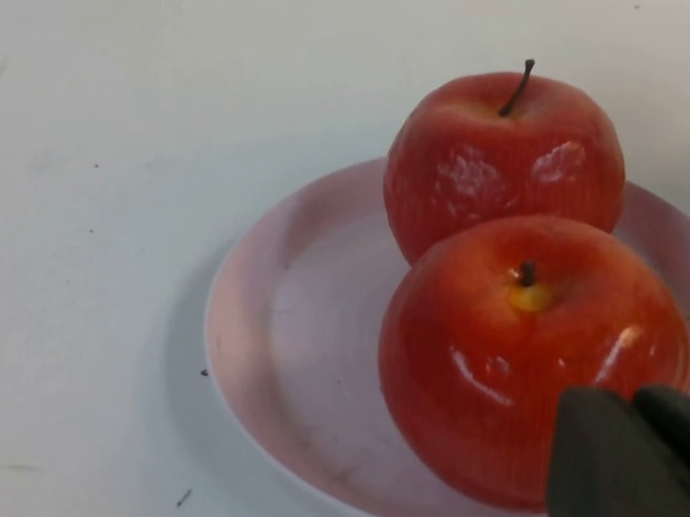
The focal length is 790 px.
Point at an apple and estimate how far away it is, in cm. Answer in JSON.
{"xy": [525, 306], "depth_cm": 20.1}
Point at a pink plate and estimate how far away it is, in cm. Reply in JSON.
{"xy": [301, 289], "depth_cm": 31.0}
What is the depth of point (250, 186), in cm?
37.1
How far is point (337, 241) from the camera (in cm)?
32.9
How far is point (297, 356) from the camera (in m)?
0.286
